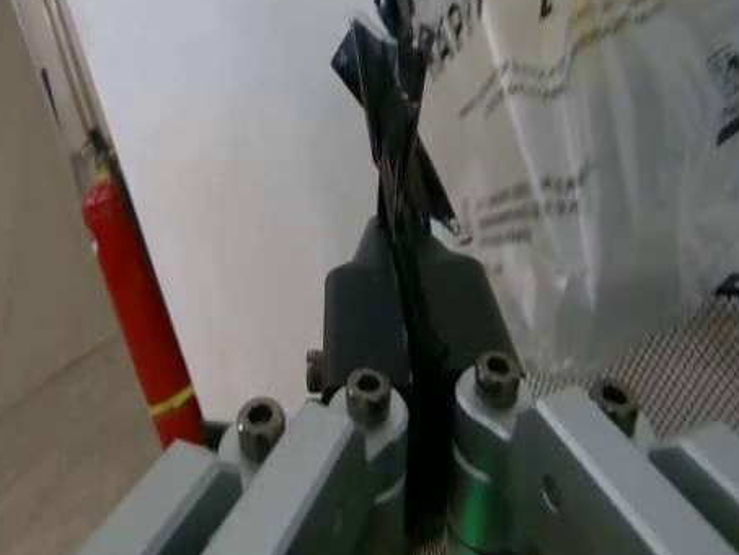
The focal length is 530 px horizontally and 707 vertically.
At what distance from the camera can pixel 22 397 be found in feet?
5.86

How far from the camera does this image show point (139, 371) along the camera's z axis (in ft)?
3.26

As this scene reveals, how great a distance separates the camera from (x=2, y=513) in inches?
45.37

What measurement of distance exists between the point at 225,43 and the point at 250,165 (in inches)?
4.70

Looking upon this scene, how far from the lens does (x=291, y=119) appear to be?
2.037ft

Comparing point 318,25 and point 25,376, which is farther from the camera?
point 25,376

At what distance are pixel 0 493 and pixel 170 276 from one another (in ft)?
2.45

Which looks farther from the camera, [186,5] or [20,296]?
[20,296]

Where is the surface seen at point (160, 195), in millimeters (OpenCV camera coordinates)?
(-337, -99, 832)

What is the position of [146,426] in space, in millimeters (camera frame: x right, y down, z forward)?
(-516, 258, 1203)

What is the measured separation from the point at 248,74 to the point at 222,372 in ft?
1.33

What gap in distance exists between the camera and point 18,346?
178.2cm

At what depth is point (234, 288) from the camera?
2.601 ft

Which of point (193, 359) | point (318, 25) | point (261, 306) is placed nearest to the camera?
point (318, 25)

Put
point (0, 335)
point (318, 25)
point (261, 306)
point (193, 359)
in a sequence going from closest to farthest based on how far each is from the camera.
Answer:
point (318, 25)
point (261, 306)
point (193, 359)
point (0, 335)

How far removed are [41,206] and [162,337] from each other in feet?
3.96

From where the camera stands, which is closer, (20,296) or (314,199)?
(314,199)

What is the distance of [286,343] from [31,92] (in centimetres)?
161.8

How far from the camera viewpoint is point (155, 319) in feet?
3.15

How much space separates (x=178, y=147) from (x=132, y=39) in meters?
0.14

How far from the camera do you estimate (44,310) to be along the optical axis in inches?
72.35

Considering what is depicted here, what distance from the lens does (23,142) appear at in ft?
5.87

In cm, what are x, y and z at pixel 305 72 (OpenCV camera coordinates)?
(-7.2, -17.2, 58.5)
